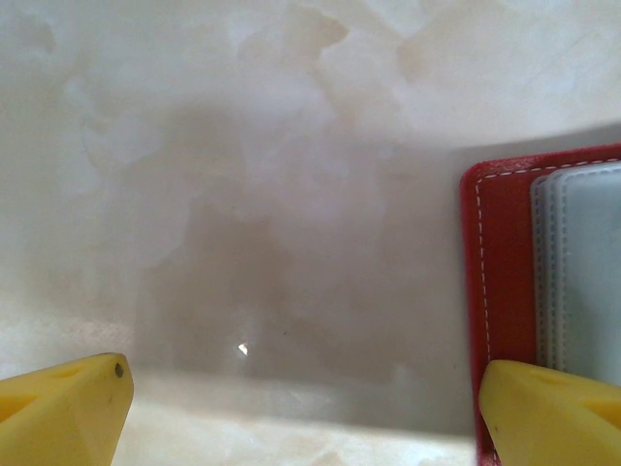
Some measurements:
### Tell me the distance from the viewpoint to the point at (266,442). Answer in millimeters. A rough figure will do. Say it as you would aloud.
one hundred four millimetres

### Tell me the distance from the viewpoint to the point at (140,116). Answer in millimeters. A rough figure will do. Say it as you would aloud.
ninety-one millimetres

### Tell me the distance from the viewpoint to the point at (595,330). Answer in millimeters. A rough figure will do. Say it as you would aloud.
eighty-two millimetres

